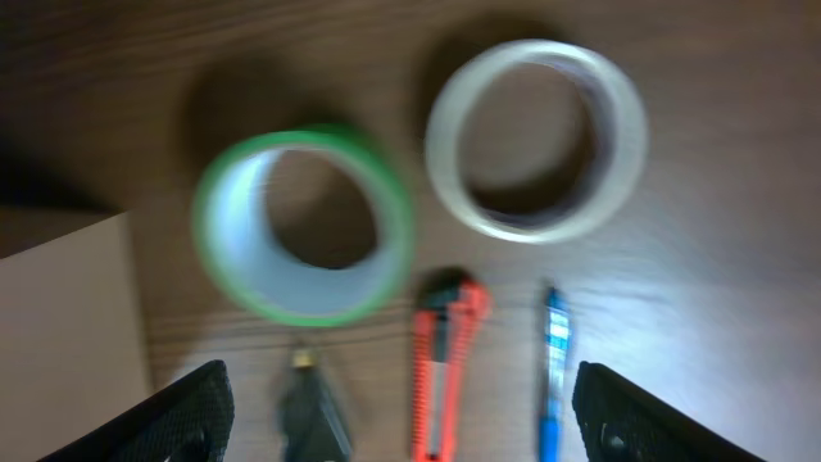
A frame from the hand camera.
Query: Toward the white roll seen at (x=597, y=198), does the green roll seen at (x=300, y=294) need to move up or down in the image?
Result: up
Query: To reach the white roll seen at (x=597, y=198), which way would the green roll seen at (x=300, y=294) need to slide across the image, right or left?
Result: right
